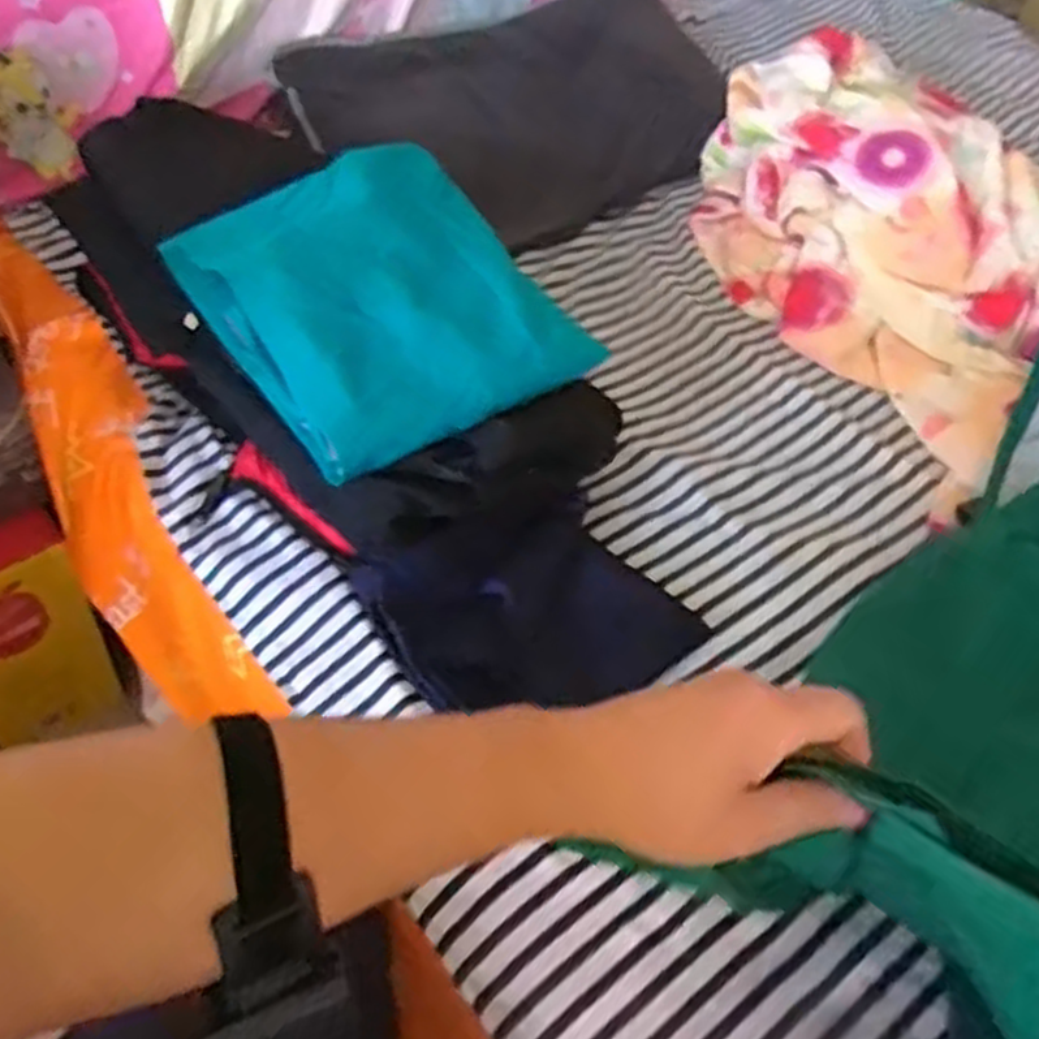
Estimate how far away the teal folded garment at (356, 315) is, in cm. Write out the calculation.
Edge pixels: (160, 245), (604, 360)
Actual size ≈ 36.2 cm
Size in the image = √((604 - 160)² + (360 - 245)²) = 459 px
Focal length ≈ 1000 px
Depth = focal length × actual size / size in the image = 1000 × 36.2 / 459 = 78.9 cm
